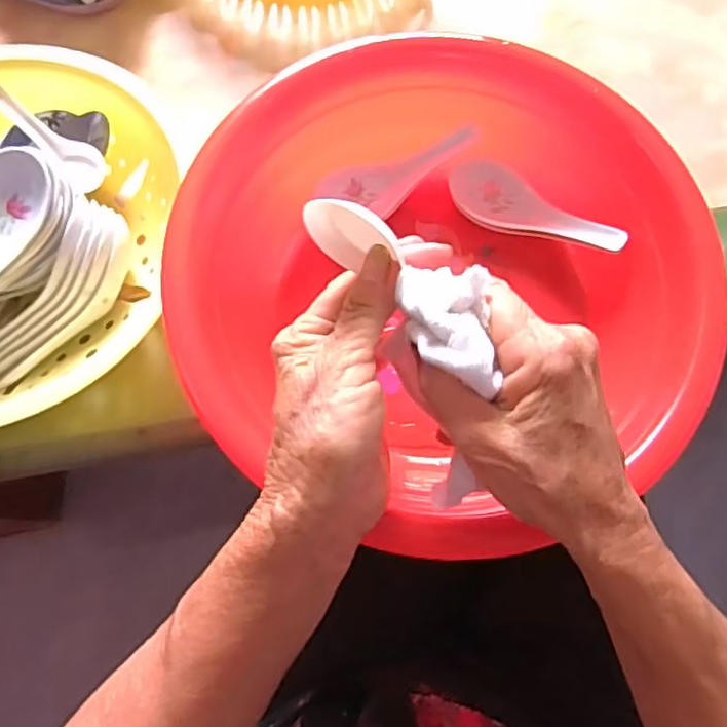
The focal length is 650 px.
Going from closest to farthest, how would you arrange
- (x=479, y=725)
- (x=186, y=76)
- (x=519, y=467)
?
(x=519, y=467) → (x=479, y=725) → (x=186, y=76)

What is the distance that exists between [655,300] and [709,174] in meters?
0.162

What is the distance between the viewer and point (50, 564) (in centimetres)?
89.1

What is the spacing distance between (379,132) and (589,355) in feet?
0.785

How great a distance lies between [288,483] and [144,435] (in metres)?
0.198

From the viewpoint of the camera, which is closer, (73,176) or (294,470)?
(294,470)

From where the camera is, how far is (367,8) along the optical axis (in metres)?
0.547

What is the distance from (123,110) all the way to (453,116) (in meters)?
0.229

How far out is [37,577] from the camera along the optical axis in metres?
0.894

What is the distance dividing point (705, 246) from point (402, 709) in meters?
0.320

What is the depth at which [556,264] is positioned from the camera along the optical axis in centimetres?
43.2

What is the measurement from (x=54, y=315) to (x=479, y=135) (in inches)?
11.69

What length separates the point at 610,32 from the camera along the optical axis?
52.4 centimetres

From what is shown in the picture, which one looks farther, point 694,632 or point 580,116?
point 580,116

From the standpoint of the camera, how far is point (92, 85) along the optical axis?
0.433m

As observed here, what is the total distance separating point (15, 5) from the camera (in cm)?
50.1

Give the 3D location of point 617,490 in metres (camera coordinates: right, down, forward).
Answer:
(0.097, 0.046, 0.252)

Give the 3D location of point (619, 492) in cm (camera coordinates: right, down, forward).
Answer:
(9.8, 4.7, 25.2)

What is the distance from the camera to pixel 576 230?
1.364 ft

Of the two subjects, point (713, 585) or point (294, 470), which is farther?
point (713, 585)

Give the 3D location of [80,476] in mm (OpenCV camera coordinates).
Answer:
(-364, 138, 875)

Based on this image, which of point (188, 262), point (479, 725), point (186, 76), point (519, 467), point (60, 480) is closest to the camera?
point (519, 467)

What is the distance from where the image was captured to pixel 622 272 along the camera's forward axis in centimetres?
40.6
